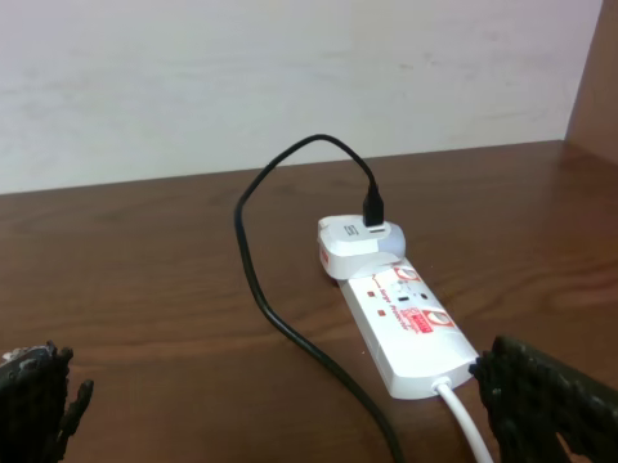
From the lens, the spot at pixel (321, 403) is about 28.2cm away.
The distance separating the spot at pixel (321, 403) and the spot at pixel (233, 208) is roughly 29.3cm.
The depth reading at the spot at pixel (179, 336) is 33.3cm.
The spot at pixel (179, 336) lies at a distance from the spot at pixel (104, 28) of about 40.0cm.
